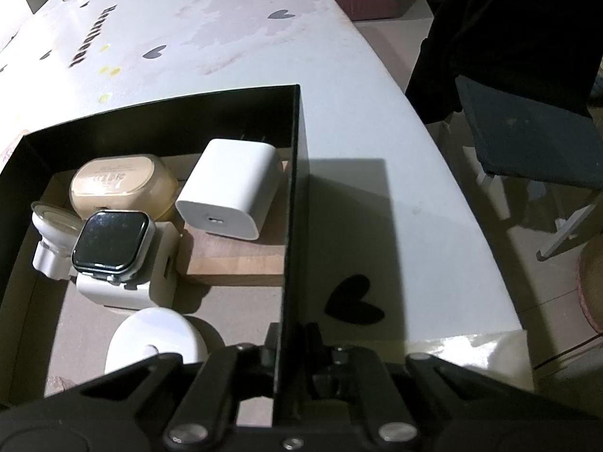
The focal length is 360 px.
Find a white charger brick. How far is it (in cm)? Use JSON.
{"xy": [229, 193], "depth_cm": 16.0}
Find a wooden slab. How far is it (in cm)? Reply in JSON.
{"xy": [236, 258], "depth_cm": 17.9}
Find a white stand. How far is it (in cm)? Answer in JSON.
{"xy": [130, 289], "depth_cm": 16.2}
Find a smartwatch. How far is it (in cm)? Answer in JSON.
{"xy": [111, 241], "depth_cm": 16.3}
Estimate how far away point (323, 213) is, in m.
0.208
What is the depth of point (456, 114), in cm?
120.8
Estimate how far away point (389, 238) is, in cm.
19.7
